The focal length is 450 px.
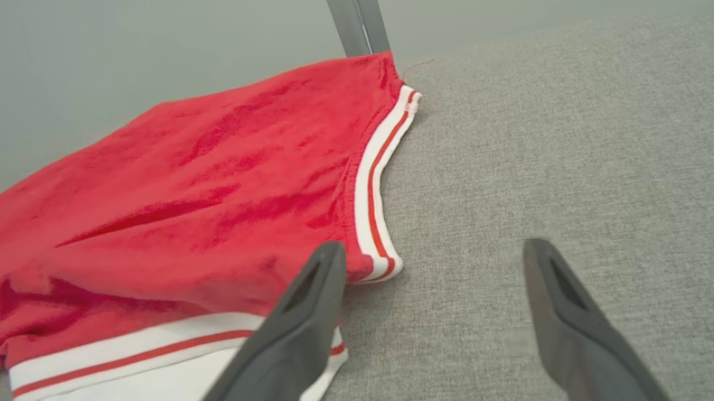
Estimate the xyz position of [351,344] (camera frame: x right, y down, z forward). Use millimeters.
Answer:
(-2, 58, 177)

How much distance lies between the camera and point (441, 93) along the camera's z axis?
1.030ft

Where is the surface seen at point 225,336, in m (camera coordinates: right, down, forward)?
(-0.055, 0.058, 0.195)

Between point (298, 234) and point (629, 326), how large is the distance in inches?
6.02

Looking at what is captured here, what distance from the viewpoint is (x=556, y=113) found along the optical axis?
0.251 metres

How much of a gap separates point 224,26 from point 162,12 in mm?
94

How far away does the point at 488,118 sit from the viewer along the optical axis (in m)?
0.266

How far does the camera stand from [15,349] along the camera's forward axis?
21.1cm

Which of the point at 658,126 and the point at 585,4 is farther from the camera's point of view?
the point at 585,4

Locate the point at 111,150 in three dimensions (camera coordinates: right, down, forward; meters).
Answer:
(-0.168, -0.034, 0.333)

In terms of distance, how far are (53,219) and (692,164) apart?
0.373m

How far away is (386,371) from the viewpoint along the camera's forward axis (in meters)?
0.164

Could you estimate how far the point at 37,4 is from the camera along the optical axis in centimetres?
75.4

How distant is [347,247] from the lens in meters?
0.209

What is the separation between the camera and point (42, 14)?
0.762m

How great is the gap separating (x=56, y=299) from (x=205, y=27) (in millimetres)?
599

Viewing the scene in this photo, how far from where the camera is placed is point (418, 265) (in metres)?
0.195

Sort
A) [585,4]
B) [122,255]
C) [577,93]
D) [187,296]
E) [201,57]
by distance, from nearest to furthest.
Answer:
[187,296] < [122,255] < [577,93] < [585,4] < [201,57]

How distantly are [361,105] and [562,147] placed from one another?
13.5 cm

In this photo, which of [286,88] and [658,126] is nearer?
[658,126]

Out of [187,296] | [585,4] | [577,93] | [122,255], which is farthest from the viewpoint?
[585,4]

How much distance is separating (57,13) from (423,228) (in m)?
0.798

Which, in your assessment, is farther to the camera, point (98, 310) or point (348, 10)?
point (348, 10)
